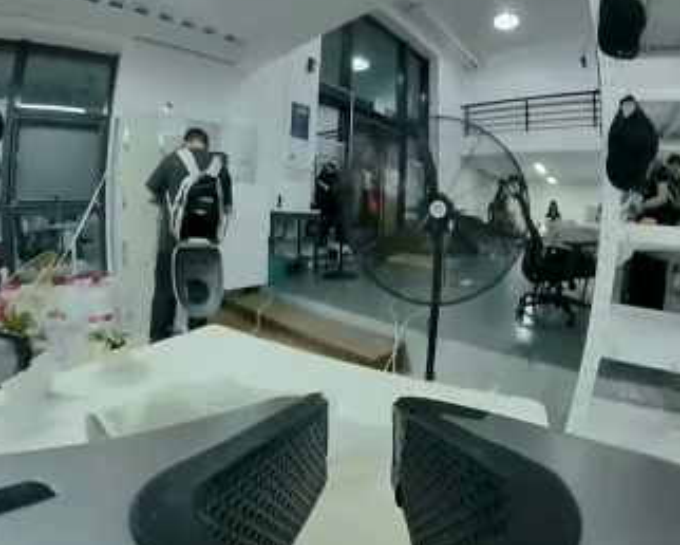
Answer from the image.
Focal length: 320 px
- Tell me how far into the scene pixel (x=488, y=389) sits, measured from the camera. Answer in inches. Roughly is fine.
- Depth: 64 in.
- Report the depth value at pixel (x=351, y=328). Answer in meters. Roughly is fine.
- Somewhere near 2.29 m.
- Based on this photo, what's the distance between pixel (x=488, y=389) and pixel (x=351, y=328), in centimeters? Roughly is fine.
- approx 102 cm
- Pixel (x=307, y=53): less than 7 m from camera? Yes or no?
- Yes
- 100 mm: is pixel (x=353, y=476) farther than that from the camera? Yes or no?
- Yes
